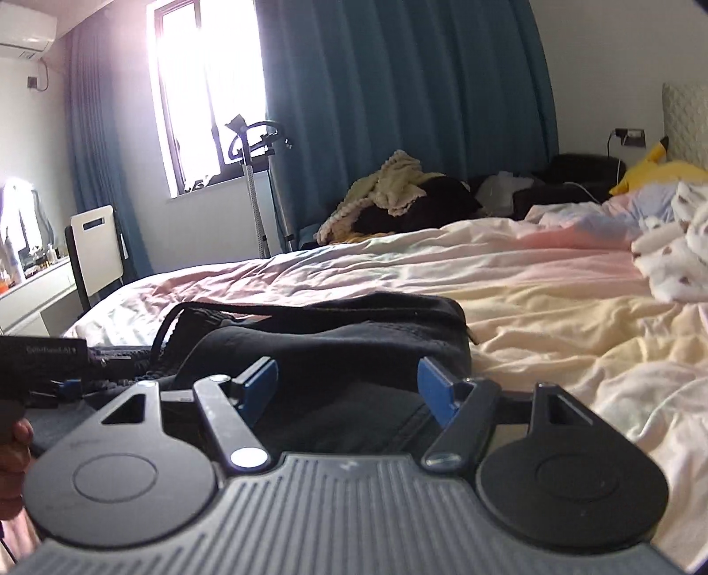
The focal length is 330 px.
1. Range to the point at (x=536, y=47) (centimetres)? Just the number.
135.1
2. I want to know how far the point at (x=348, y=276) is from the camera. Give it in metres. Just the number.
0.593
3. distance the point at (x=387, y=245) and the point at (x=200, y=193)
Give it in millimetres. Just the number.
1472
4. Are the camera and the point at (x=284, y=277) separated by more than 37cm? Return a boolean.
true
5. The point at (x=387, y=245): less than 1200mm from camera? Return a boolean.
true
